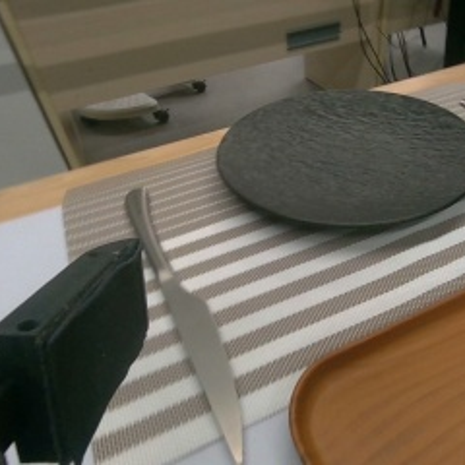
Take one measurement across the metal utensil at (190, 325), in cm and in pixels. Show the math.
Actual size ≈ 1.8 cm
Endpoints: (179, 330), (209, 317)
Size in pixels = sqrt((209 - 179)^2 + (330 - 317)^2) = 33 px
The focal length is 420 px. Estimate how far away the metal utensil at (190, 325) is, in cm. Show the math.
Distance from the camera = focal length * actual size / size in pixels = 420 * 1.8 / 33 = 22.9 cm
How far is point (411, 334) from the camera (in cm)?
21.6
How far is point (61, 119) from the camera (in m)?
1.26
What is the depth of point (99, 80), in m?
1.24
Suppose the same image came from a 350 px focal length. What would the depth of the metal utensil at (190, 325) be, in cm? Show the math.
Distance from the camera = focal length * actual size / size in pixels = 350 * 1.8 / 33 = 19.1 cm
